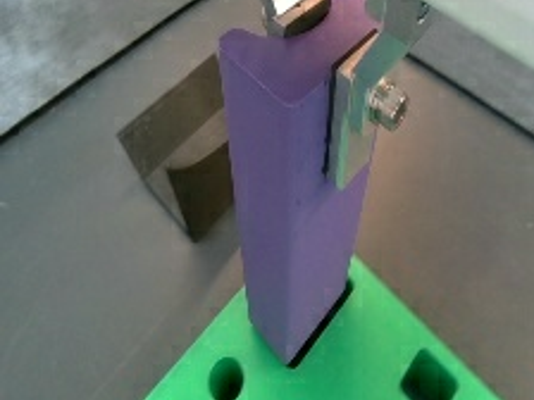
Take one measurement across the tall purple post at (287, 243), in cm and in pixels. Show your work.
Real size ≈ 14.7 cm
Edge pixels: (282, 360), (297, 37)
Apparent size = √((297 − 282)² + (360 − 37)²) = 323 px
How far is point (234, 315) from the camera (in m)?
0.246
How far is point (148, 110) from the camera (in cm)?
35.6
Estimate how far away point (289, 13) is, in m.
0.126
